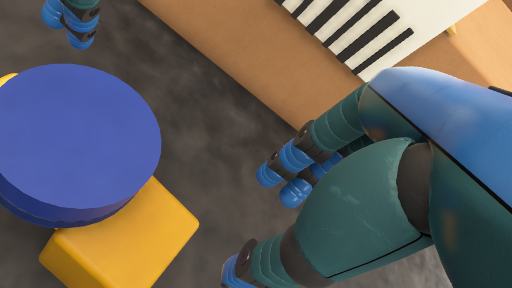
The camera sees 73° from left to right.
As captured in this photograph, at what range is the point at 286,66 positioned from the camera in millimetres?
511

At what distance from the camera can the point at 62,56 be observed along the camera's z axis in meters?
0.409

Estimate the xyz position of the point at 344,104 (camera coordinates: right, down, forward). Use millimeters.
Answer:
(36, -16, 143)

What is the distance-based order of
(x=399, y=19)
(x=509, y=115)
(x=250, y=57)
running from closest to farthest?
(x=509, y=115) → (x=399, y=19) → (x=250, y=57)

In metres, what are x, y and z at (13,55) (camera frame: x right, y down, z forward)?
(-0.263, -0.096, 0.376)

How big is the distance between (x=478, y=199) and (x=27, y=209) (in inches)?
9.74

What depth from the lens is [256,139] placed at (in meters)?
0.535

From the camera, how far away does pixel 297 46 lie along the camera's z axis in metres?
0.482

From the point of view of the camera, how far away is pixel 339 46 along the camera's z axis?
0.455 meters

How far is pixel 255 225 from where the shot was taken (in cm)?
46.5

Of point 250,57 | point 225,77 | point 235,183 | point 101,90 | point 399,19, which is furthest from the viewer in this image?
point 225,77

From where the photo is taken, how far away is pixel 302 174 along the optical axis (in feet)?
0.633

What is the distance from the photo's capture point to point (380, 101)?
110 millimetres

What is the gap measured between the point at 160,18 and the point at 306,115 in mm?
270

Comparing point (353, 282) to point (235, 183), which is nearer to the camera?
point (235, 183)

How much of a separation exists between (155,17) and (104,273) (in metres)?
0.396

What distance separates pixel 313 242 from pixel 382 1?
38.0cm

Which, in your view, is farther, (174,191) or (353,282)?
(353,282)

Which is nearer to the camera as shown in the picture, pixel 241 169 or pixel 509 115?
pixel 509 115

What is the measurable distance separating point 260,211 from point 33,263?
10.50 inches

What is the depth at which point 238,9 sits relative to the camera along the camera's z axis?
0.471 m

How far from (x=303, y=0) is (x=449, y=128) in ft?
1.285

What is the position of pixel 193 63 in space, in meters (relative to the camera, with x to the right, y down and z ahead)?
(-0.095, -0.122, 0.527)
